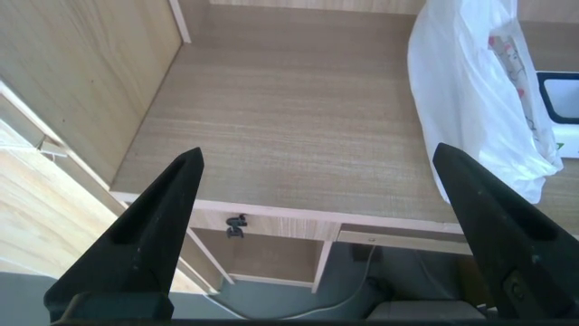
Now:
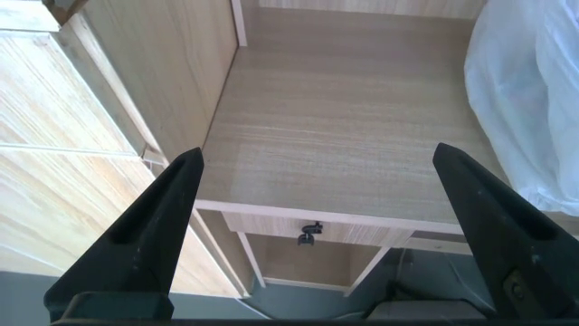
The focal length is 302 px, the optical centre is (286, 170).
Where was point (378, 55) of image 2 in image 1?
[320, 51]
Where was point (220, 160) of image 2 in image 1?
[146, 154]
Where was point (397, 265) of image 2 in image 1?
[366, 262]
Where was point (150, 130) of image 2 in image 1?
[45, 123]
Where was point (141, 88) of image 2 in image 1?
[28, 81]
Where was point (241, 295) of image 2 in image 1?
[206, 291]
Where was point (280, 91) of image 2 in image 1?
[216, 87]
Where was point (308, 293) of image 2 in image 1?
[277, 289]
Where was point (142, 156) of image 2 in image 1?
[39, 147]
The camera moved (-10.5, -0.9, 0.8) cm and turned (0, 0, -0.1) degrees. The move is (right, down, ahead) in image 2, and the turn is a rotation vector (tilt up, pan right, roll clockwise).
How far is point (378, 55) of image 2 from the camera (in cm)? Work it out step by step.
Same point in image 1: (320, 51)
Lens distortion: small
With the camera's turn undone = (320, 51) rotated by (0, 0, 0.1) degrees = (320, 51)
Disparity in x = 320 - 378 = -58 px
Pixels from centre = 320 - 286 = 34 px
Depth = (focal length * move right - pixels from centre * move ahead) / disparity = (302 * (-10.5) - 34 * 0.8) / (-58) = (-3171 - 27.2) / (-58) = -3198.2 / (-58) = 55.1 cm
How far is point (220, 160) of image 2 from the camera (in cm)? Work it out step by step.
Same point in image 1: (146, 154)
Lens distortion: small
With the camera's turn undone = (146, 154) rotated by (0, 0, 0.1) degrees = (146, 154)
Disparity in x = 146 - 220 = -74 px
Pixels from centre = 146 - 286 = -140 px
Depth = (focal length * move right - pixels from centre * move ahead) / disparity = (302 * (-10.5) - (-140) * 0.8) / (-74) = (-3171 - (-112)) / (-74) = -3059 / (-74) = 41.3 cm
